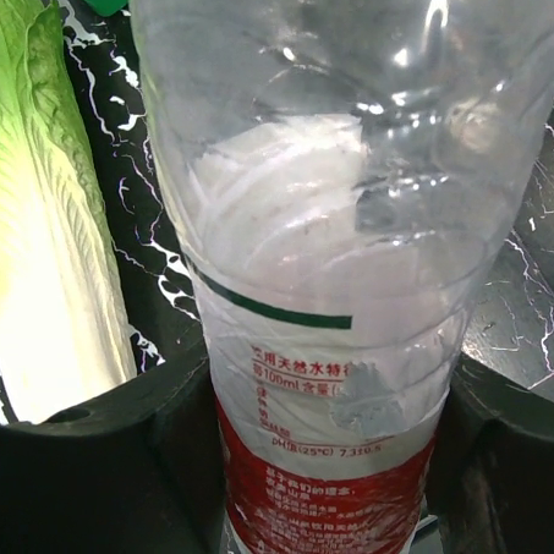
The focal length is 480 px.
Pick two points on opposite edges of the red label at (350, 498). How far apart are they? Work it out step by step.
Real size ≈ 4.0 cm
Opposite edges: (227, 477), (418, 510)
Size in the image = √((418 − 227)² + (510 − 477)²) = 194 px
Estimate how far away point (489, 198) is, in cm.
6.6
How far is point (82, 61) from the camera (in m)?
0.354
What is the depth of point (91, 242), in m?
0.287
